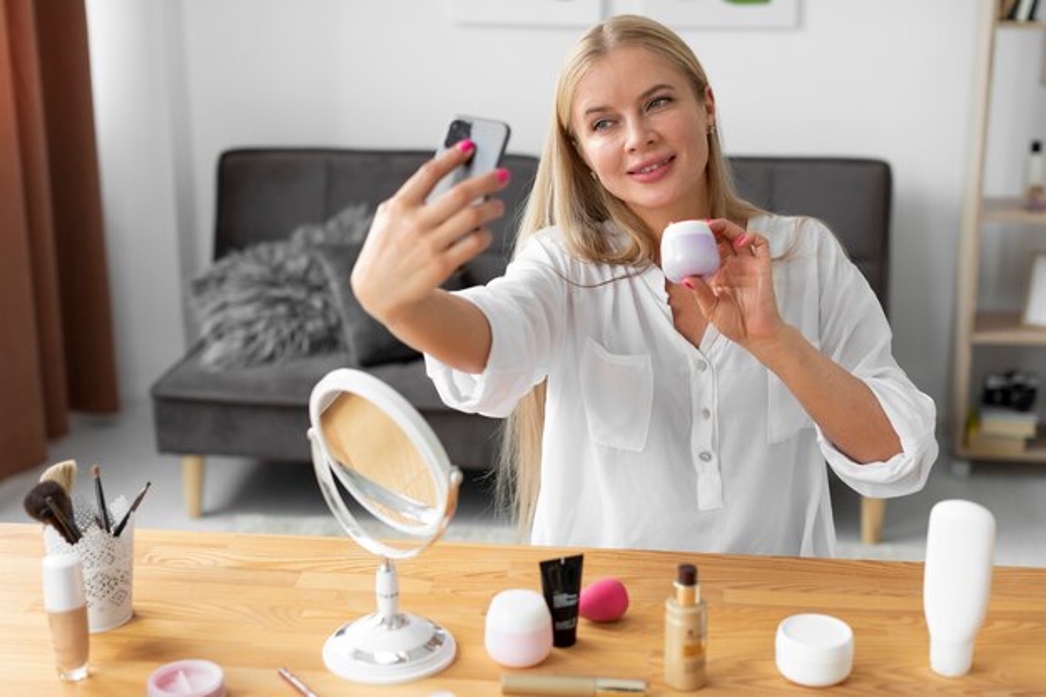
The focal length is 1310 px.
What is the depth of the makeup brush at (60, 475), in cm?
138.9
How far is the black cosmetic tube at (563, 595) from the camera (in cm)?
133.6
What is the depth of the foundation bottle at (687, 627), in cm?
124.6
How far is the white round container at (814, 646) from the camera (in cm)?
126.4
